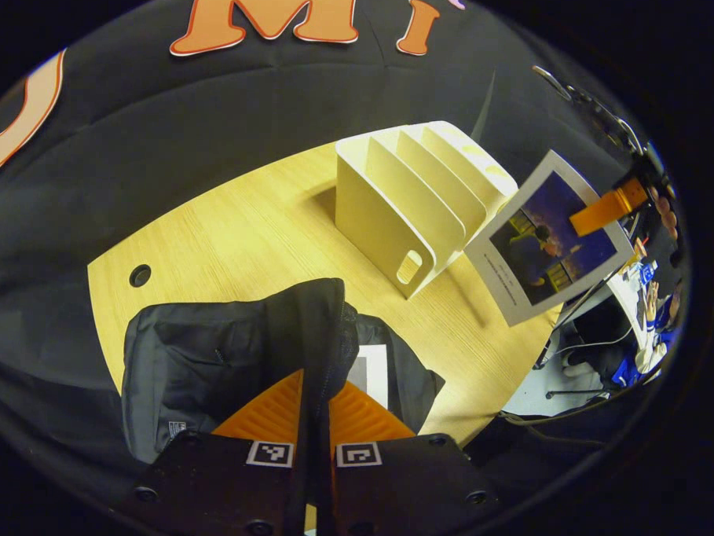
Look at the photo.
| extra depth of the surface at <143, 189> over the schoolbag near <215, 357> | 7 cm |
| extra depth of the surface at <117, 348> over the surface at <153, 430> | 10 cm |
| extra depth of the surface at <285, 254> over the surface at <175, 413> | 23 cm |
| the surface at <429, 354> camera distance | 37 cm |
